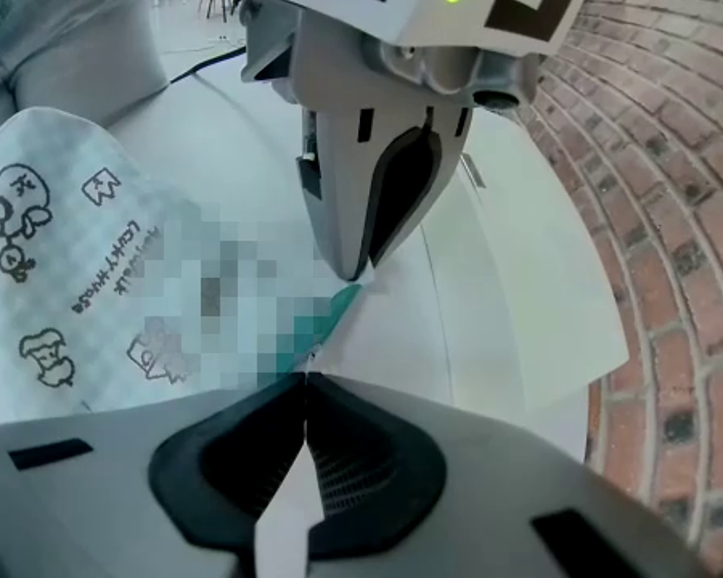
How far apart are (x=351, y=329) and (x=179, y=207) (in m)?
0.12

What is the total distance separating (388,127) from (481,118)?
9.46 inches

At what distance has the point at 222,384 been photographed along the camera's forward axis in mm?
92

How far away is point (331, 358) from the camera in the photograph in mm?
137

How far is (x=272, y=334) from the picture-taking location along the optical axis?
4.27 inches

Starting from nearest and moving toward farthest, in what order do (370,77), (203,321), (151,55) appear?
(370,77) → (203,321) → (151,55)

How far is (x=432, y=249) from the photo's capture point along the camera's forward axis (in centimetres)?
19.6

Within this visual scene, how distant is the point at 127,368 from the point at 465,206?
21.5cm

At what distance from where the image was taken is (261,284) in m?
0.11

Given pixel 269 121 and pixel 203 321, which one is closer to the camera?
pixel 203 321

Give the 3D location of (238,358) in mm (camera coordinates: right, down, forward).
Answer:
(-53, 33, 98)

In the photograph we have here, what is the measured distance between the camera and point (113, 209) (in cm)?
6.3

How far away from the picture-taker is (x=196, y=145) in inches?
5.85

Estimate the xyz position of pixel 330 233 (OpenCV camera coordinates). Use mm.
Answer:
(-15, -28, 119)

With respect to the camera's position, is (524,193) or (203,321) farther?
(524,193)

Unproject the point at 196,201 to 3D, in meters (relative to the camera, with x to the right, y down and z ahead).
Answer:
(-0.115, -0.061, 0.137)

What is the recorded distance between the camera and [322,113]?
0.213 ft

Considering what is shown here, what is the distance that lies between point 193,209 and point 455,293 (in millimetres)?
170

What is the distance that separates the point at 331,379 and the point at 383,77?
12.3 centimetres

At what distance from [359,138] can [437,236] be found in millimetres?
127

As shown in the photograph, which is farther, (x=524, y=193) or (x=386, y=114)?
(x=524, y=193)

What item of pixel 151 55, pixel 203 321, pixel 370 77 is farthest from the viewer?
pixel 151 55

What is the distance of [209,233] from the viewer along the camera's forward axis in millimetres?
97
